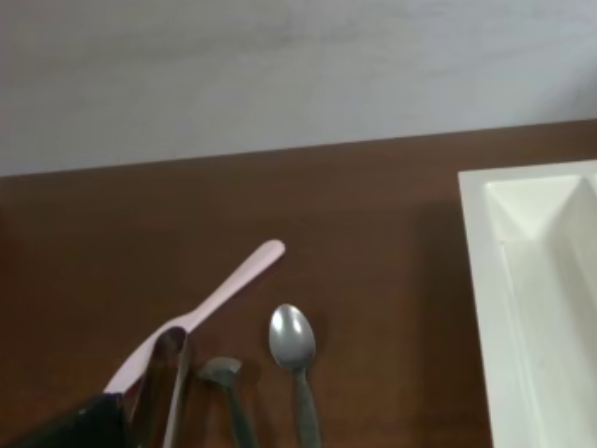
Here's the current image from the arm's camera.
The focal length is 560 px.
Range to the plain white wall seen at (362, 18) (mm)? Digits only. 551
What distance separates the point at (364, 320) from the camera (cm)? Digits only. 36.9
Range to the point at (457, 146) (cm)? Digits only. 56.0
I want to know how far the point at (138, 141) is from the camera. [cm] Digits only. 68.1
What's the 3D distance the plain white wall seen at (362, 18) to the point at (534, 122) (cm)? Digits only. 21.1
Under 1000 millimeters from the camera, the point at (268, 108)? yep
